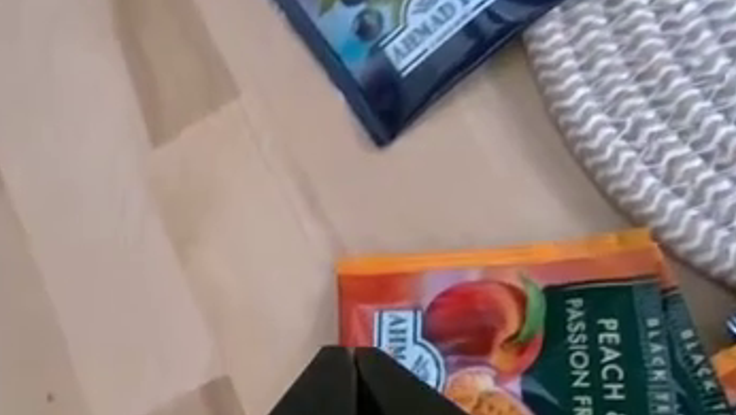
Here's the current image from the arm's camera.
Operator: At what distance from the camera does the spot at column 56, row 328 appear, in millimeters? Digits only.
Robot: 197
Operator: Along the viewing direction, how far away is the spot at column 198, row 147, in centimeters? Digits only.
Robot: 19.9
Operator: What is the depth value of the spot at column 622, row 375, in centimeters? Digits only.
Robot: 15.4
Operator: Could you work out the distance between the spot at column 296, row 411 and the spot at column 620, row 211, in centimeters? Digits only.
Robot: 11.8
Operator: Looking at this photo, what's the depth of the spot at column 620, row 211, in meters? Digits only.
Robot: 0.173
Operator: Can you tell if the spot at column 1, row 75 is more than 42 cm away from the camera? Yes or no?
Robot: no
